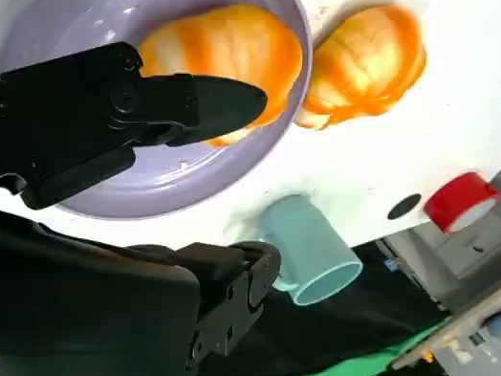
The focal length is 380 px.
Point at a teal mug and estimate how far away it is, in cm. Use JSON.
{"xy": [315, 252], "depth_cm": 36.5}
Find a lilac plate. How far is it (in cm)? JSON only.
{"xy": [92, 2], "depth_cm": 18.6}
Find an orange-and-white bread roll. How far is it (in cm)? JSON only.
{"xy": [232, 50], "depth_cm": 20.2}
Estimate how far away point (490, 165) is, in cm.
56.6
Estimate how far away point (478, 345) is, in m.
1.834
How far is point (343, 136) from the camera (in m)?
0.362
